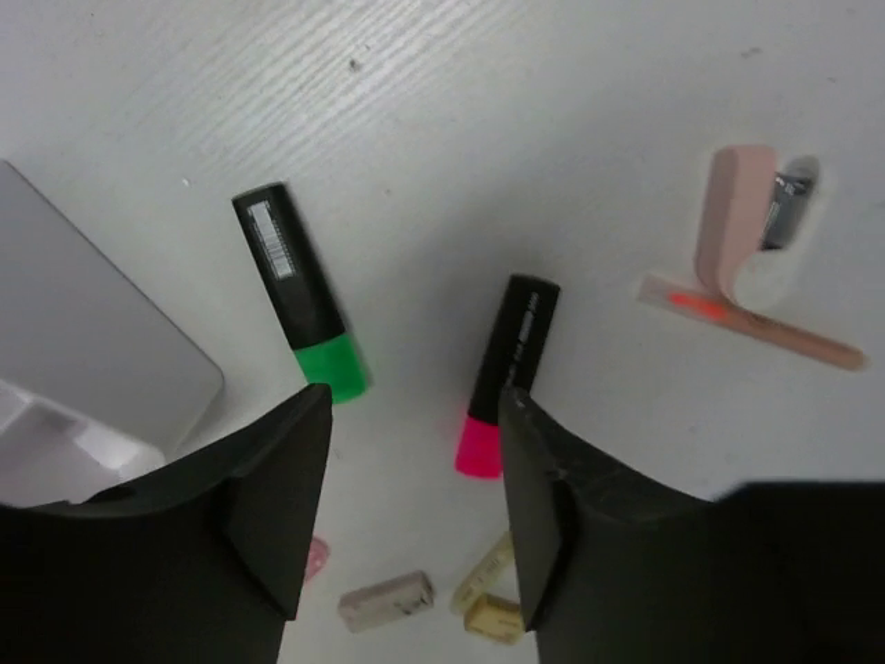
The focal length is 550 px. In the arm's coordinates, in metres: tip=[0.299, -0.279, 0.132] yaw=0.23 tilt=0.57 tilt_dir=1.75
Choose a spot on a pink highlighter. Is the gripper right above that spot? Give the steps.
Pink highlighter: at (515, 349)
Going straight down, the gripper lands at: (416, 298)
Gap right in the picture ≈ 0.045 m
Gap up in the picture ≈ -0.021 m
Picture right, in the arm's axes = (cos(yaw), sin(yaw)) = (cos(0.23), sin(0.23)) = (0.974, 0.228)
Picture up, in the arm's axes = (-sin(yaw), cos(yaw)) = (-0.228, 0.974)
Move = gap right × picture right + gap up × picture up = 0.045 × (0.974, 0.228) + (-0.021) × (-0.228, 0.974) = (0.049, -0.010) m
New position = tip + move = (0.299, -0.279) + (0.049, -0.010) = (0.348, -0.289) m
Distance to move = √(0.049² + (-0.010)²) = 0.050 m
Lined up (within 0.02 m)? 0.050 ≥ 0.02, so no
